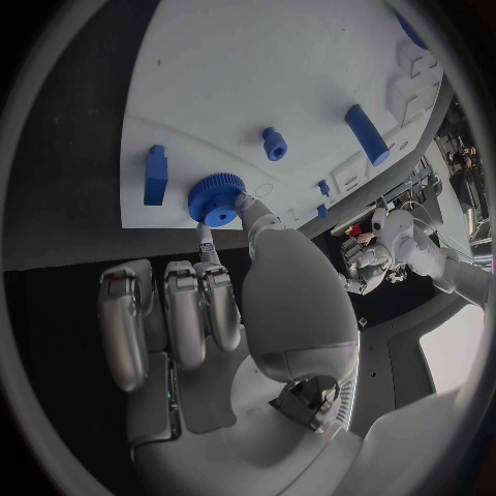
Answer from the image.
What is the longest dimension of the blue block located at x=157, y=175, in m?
About 0.030 m, I think.
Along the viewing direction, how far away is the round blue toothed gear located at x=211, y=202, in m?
It's about 0.121 m away.
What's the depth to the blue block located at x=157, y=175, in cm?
6.3 cm or so.
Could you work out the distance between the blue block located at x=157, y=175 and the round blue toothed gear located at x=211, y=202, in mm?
Roughly 61 mm in a straight line.
